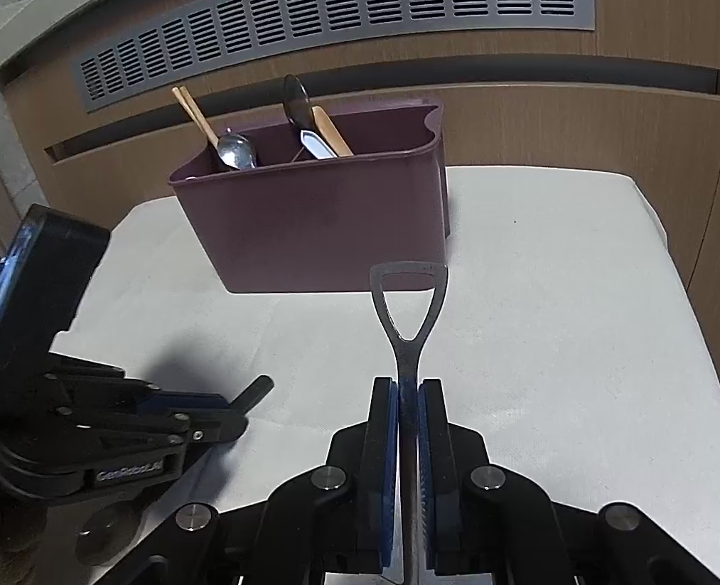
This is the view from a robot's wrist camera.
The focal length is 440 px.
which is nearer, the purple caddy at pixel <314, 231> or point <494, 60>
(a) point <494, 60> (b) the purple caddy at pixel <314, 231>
b
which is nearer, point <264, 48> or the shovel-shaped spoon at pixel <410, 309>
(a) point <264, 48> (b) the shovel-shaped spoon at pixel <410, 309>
b
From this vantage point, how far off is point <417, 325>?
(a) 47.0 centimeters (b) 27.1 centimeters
b
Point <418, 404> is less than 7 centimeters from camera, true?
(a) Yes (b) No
b
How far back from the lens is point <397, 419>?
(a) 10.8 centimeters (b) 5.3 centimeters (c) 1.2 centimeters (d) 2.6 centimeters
a
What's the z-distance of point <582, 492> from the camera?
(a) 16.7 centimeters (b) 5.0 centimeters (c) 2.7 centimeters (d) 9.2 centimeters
a
